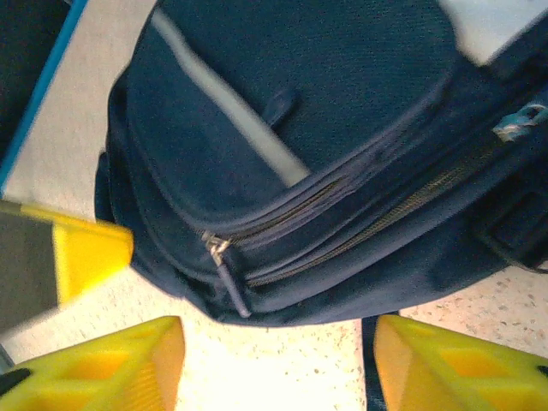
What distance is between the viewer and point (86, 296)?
358mm

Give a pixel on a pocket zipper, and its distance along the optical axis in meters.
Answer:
(227, 275), 0.156 meters

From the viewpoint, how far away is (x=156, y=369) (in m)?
0.074

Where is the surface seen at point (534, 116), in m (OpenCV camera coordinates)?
(0.109, -0.039, 0.139)

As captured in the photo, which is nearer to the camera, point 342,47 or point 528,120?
point 528,120

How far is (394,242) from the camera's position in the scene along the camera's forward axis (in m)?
0.156

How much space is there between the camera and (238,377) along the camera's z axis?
0.250 m

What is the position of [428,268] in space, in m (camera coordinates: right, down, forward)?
(0.073, 0.028, 0.158)

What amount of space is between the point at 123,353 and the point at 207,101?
0.151 meters

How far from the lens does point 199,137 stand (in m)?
0.184

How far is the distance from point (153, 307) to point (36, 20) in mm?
543

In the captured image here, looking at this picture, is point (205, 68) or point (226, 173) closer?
point (226, 173)

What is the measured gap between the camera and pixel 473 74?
0.148m

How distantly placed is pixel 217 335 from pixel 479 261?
198mm

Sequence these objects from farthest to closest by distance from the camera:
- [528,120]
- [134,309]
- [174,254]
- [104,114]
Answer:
[104,114], [134,309], [174,254], [528,120]

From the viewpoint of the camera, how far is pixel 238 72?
7.44 inches

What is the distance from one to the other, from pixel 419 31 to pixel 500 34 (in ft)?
0.108

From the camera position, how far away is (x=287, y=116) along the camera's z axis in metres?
0.162
